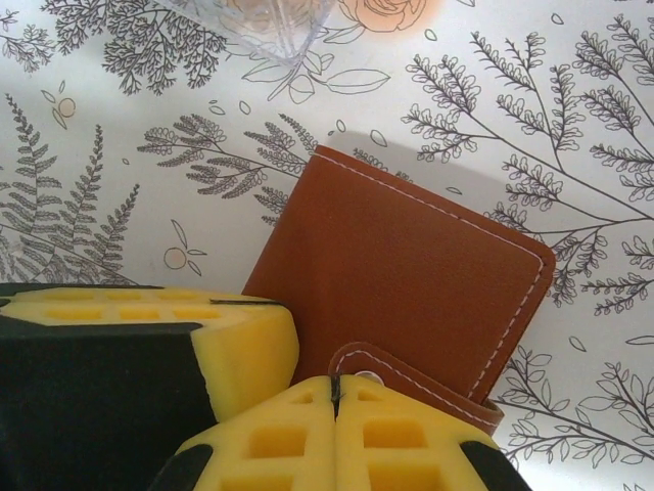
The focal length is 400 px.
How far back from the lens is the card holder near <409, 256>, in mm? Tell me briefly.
Looks like 105mm.

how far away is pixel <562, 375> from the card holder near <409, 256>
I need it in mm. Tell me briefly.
~62mm

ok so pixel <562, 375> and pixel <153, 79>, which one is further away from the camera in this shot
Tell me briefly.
Looks like pixel <153, 79>.

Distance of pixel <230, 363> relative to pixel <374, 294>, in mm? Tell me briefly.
Approximately 44mm.

